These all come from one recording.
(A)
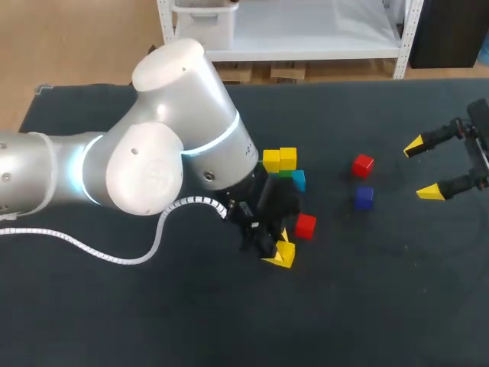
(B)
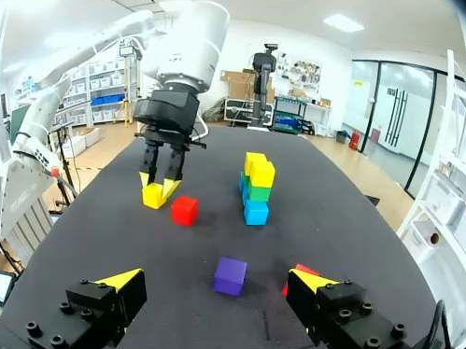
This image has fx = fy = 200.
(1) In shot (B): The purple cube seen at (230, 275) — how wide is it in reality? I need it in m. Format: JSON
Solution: {"answer_m": 0.030}
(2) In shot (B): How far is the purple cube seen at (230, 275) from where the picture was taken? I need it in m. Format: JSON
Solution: {"answer_m": 0.192}
